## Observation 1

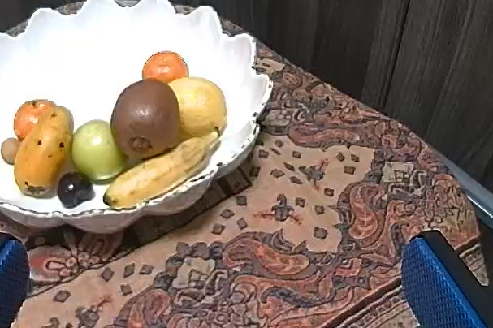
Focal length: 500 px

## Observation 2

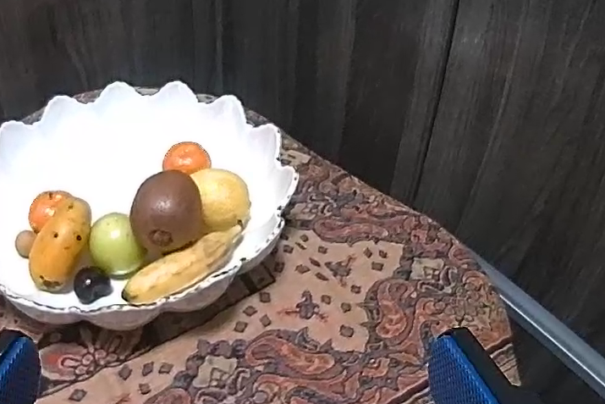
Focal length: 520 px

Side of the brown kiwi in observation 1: left.
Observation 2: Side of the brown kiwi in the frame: left.
